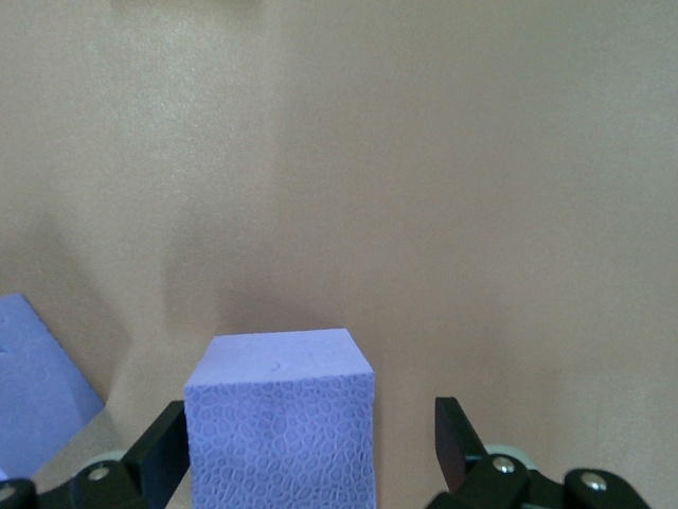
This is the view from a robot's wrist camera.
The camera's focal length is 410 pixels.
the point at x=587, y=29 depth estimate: 19.7 cm
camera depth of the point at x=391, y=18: 18.4 cm
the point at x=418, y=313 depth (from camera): 19.5 cm
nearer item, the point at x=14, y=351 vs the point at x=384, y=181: the point at x=14, y=351
